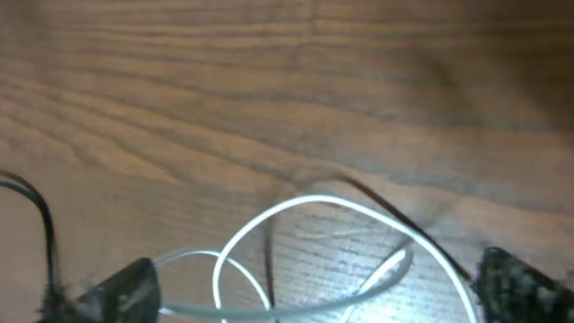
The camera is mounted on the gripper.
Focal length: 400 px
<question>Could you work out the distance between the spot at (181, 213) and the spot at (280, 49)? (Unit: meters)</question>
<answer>0.111 meters.</answer>
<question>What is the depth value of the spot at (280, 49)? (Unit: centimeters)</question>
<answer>19.3 centimeters.</answer>
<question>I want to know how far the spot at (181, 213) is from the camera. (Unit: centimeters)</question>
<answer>23.3 centimeters.</answer>
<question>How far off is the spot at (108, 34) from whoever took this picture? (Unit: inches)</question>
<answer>10.0 inches.</answer>
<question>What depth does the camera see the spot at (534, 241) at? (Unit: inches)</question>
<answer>5.7 inches.</answer>
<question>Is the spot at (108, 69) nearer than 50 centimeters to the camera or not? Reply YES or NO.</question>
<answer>YES.</answer>
